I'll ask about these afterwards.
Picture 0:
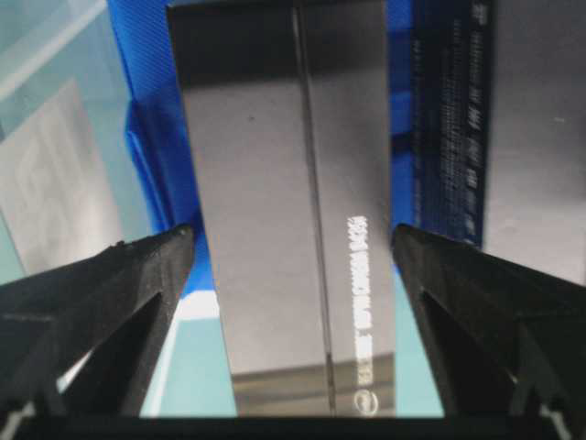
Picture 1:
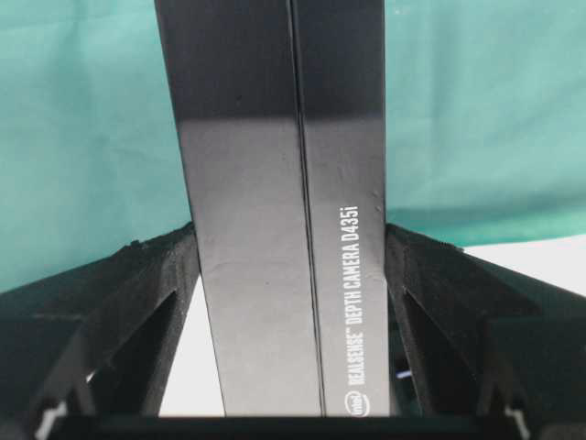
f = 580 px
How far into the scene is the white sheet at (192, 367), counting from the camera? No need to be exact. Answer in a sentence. The distance between the camera and the white sheet at (192, 367) comes out to 568 mm.
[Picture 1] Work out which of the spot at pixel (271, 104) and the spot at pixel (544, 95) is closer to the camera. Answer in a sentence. Of the spot at pixel (271, 104) and the spot at pixel (544, 95), the shallower in depth is the spot at pixel (271, 104).
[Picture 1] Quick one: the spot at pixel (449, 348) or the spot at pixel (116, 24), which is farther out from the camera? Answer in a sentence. Comparing the spot at pixel (116, 24) with the spot at pixel (449, 348), the object at greater depth is the spot at pixel (116, 24).
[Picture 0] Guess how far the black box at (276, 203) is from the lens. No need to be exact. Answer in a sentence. By my estimate, the black box at (276, 203) is 148 mm from the camera.
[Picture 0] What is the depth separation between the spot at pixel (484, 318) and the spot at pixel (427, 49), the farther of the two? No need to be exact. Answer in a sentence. The distance from the camera to the spot at pixel (427, 49) minus the distance to the spot at pixel (484, 318) comes out to 92 mm.
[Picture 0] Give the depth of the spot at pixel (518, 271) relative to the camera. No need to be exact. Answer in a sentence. Looking through the camera, the spot at pixel (518, 271) is about 114 mm away.
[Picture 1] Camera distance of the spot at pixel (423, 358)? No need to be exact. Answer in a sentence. The range from the camera to the spot at pixel (423, 358) is 130 mm.
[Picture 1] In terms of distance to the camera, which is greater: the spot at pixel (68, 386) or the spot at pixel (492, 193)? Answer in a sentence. Of the pair the spot at pixel (68, 386) and the spot at pixel (492, 193), the one farther out is the spot at pixel (492, 193).
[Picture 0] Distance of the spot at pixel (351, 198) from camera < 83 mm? No.
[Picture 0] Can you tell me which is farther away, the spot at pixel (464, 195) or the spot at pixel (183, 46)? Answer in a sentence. Between the spot at pixel (464, 195) and the spot at pixel (183, 46), the object deeper in the scene is the spot at pixel (464, 195).
